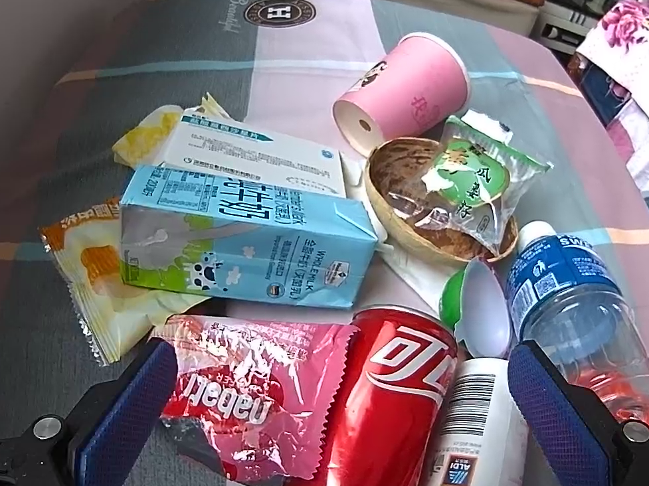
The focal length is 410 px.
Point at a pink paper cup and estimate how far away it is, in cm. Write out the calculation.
Position in the image: (410, 93)
Opposite edges: (378, 62), (424, 131)
Apparent size = sqrt((424 - 378)^2 + (131 - 62)^2) = 83 px
Actual size ≈ 5.4 cm
Distance from the camera = focal length * actual size / apparent size = 410 * 5.4 / 83 = 26.7 cm
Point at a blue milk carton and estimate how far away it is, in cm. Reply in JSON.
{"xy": [238, 239], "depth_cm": 16.6}
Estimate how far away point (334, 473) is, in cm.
12.5
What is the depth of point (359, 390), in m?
0.142
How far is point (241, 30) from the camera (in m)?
0.337
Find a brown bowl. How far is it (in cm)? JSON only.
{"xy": [393, 171], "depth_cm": 24.3}
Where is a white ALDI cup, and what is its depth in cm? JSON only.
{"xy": [470, 471], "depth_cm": 13.7}
